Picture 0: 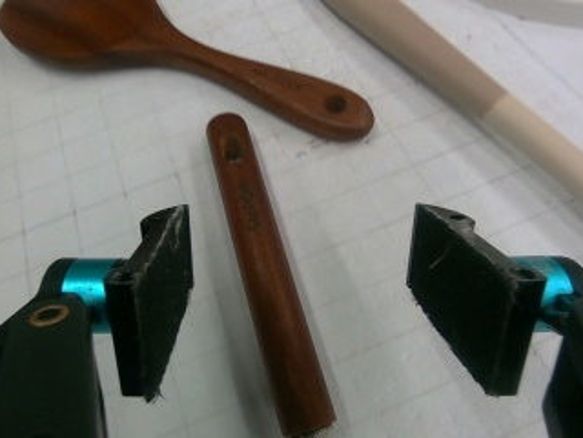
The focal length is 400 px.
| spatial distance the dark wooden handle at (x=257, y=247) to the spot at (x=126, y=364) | 8 centimetres |
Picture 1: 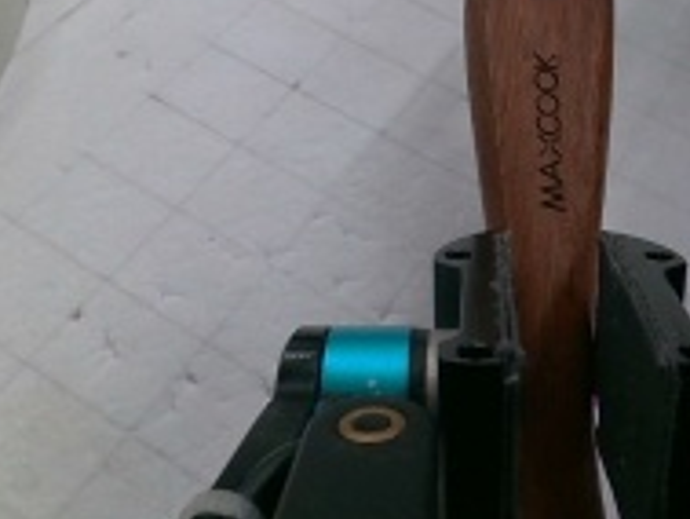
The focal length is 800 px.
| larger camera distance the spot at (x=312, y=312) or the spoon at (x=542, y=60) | The spot at (x=312, y=312) |
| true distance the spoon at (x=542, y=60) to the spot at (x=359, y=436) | 6 centimetres |
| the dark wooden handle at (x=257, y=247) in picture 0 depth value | 14 centimetres |
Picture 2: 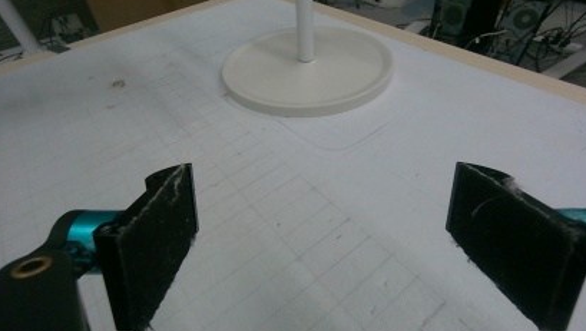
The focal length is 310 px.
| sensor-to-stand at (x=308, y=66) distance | 37 centimetres |
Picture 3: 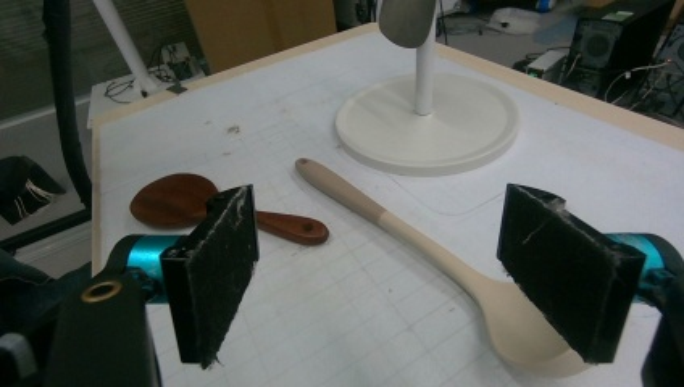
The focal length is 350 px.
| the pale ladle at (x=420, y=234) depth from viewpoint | 27 centimetres |
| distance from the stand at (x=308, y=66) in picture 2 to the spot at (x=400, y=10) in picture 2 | 226 centimetres |
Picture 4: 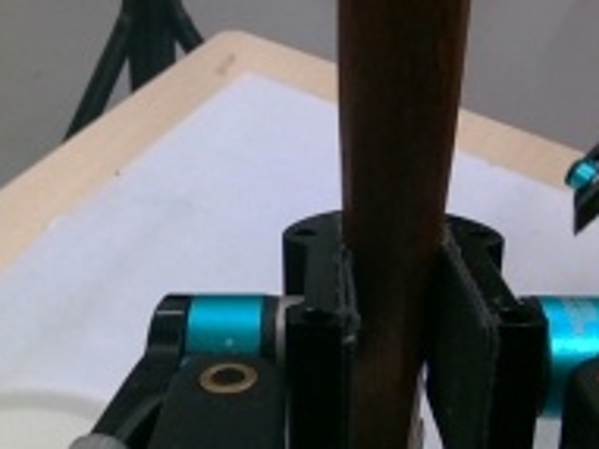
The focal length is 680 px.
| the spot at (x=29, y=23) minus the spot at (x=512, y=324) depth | 188 centimetres |
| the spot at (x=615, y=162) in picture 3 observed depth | 32 centimetres |
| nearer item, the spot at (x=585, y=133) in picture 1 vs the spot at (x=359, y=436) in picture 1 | The spot at (x=359, y=436) in picture 1 |
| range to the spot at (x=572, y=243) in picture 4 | 54 centimetres |
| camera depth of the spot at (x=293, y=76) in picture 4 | 70 centimetres |
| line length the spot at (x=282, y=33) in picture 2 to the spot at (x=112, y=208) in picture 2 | 33 centimetres |
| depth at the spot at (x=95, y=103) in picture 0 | 19 centimetres |
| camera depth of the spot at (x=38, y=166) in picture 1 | 17 centimetres |
